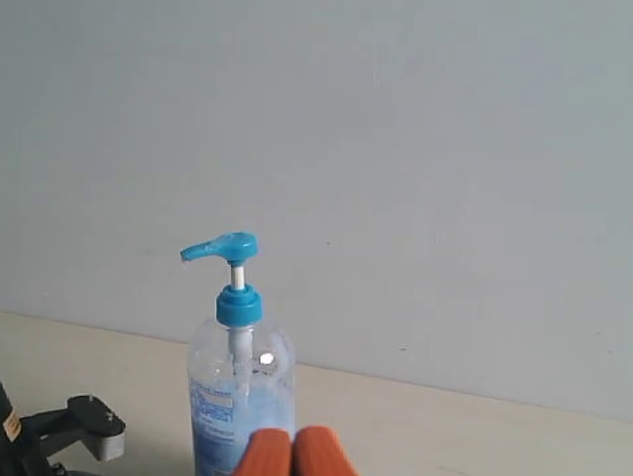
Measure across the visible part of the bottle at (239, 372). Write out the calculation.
True size ≈ 8.4 cm
Edge pixels: (189, 376), (294, 368)
Size in pixels = √((294 - 189)² + (376 - 368)²) = 105 px
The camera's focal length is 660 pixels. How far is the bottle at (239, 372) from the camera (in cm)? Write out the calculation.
Depth = focal length · true size / size in pixels = 660 · 8.4 / 105 = 52.8 cm
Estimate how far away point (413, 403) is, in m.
0.75
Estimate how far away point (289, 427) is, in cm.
54.7
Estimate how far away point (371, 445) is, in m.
0.68
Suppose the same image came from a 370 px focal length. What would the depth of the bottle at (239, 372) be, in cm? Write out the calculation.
Depth = focal length · true size / size in pixels = 370 · 8.4 / 105 = 29.6 cm
